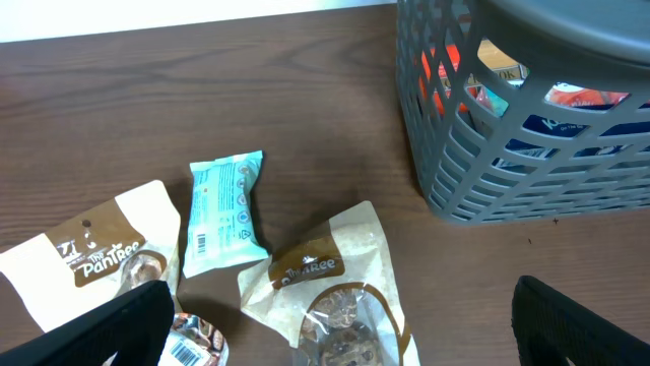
(1) Name the horizontal direction in the image that the tan PanTree pouch at column 91, row 249 should be moved to align with the gripper.
Solution: Right
(2) Does the teal bar at column 224, row 207 have to move left or right to be centred horizontally in the picture?
Solution: Right
(3) Relative to where the cookie pouch at column 335, row 295 is in the frame, is the teal bar at column 224, row 207 up or down?
Solution: Up
(4) Given that the teal bar at column 224, row 207 won't move, must the cookie pouch at column 335, row 295 go left or right to reach it?
Solution: Left
(5) Is 45 centimetres forward too short, in the sense that the gripper's fingertips would stop short of the tan PanTree pouch at column 91, row 249? Return a boolean.
Solution: False
